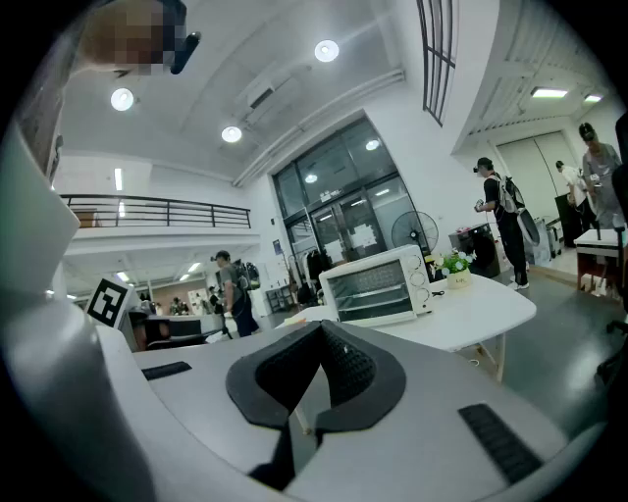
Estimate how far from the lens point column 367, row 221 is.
Looks like 132.1 inches.

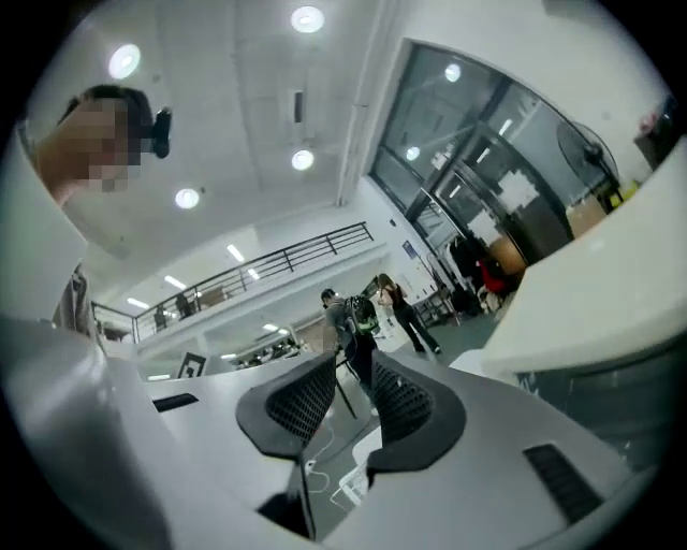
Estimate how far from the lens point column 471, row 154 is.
Looks like 75.0 inches.

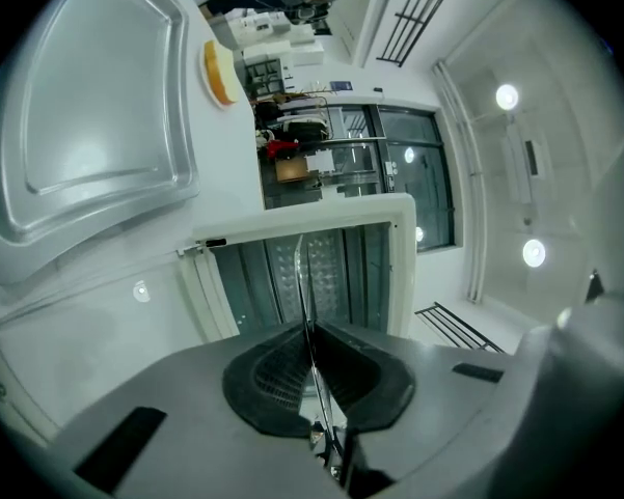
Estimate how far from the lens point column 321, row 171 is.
Looks like 113.9 inches.

